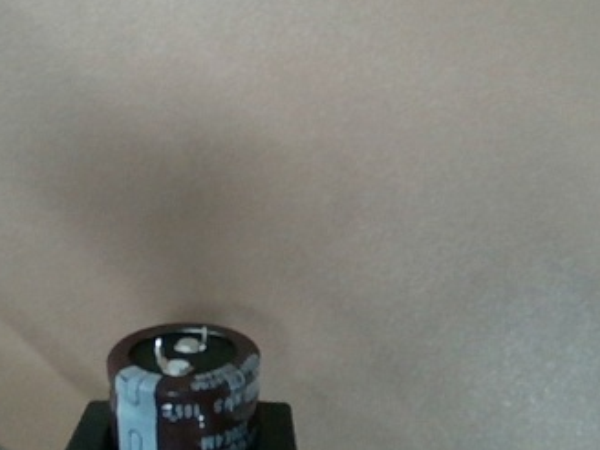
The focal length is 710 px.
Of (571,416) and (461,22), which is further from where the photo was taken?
(571,416)

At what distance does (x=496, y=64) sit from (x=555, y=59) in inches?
0.55

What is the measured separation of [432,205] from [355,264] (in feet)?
0.078

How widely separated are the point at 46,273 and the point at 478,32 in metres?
0.121

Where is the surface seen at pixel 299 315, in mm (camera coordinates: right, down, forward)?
(-1, 23, 183)

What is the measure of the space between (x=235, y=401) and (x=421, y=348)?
0.072m

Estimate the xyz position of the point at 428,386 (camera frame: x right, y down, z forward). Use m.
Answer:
(0.033, 0.042, 0.190)

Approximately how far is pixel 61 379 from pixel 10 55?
8.4cm

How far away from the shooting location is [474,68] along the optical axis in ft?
0.565

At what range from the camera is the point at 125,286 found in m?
0.178

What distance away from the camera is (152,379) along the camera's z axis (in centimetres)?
12.6

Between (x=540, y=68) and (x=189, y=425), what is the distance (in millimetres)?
116

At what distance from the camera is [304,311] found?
0.601 feet

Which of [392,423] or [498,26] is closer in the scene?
[498,26]

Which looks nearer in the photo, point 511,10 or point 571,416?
point 511,10

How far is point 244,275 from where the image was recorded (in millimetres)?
180

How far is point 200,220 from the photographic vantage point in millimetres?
176

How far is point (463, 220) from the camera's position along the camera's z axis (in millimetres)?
181

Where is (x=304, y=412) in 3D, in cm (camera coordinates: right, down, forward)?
(0.1, 4.9, 19.0)

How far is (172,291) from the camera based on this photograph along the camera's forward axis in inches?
7.07

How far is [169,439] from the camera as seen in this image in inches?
4.96
